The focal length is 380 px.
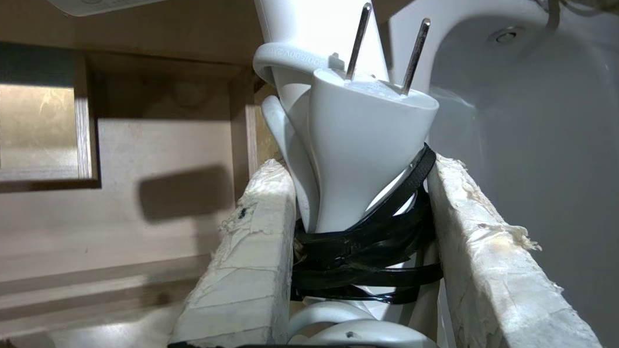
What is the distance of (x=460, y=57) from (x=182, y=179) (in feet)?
2.257

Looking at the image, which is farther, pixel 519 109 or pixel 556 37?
pixel 519 109

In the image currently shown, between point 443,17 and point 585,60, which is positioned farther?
point 585,60

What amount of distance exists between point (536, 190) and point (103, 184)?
3.446 ft

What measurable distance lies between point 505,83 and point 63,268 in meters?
1.087

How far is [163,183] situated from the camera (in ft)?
2.394

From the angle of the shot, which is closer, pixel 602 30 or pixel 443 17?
pixel 443 17

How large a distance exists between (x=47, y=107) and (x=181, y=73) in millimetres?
219

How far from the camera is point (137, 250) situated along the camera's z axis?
0.703m

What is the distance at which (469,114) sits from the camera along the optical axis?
1.128 m

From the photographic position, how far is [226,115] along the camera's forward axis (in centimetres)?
78.6

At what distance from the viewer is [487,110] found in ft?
3.645

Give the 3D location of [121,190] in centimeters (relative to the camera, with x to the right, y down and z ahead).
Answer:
(-33.8, 3.0, 69.9)

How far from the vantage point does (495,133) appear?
1102 mm

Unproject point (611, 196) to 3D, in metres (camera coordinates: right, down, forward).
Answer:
(0.748, 0.055, 0.881)

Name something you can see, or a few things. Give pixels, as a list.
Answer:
- plug (365, 146)

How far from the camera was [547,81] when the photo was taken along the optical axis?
0.922 metres

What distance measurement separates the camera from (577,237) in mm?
935
